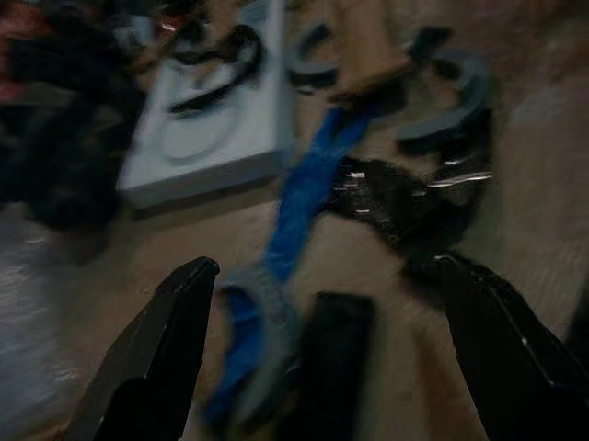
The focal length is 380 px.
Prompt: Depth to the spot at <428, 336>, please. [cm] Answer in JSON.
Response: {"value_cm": 13.8}

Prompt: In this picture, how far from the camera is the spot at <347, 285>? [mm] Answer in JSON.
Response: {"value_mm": 159}

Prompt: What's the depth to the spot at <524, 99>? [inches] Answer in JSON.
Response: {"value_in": 7.1}

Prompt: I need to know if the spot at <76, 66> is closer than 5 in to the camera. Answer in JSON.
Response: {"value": false}

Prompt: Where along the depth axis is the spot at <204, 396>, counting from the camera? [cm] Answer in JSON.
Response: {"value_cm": 15.3}

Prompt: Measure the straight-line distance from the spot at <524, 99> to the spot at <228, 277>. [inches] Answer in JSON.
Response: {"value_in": 6.4}

